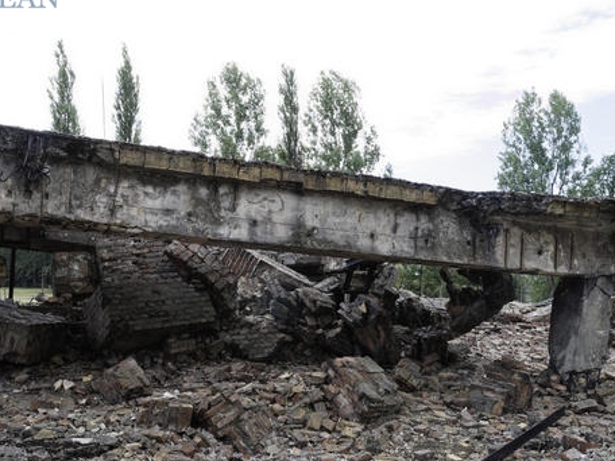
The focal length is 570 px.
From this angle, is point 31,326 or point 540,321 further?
point 540,321

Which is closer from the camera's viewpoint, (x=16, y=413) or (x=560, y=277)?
(x=16, y=413)

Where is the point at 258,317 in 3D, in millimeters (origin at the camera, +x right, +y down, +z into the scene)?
(-778, 1356, 8756)

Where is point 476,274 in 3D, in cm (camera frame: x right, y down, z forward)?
(245, 67, 886)

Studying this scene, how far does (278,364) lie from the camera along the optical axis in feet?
25.6

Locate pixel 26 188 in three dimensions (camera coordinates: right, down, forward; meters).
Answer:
(-2.49, -0.38, 4.77)

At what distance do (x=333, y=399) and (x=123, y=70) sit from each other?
76.8 feet

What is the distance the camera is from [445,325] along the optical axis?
9202 millimetres

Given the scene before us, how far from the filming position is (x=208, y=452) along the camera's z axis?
14.6 ft

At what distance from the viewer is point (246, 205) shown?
5.67 meters

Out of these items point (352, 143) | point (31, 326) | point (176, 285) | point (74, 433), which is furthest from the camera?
point (352, 143)

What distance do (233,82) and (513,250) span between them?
22.5m

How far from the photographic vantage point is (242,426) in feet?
15.6

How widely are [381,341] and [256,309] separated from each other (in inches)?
84.7

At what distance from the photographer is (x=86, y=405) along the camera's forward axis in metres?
5.66

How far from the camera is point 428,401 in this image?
260 inches

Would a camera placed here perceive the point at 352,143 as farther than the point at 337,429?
Yes

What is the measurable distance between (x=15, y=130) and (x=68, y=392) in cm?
302

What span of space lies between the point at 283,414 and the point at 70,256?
21.0 ft

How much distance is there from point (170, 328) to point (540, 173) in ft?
91.9

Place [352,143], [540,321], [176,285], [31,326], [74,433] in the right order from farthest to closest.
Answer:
1. [352,143]
2. [540,321]
3. [176,285]
4. [31,326]
5. [74,433]

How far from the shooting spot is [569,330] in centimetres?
798

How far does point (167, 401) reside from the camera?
5.29m
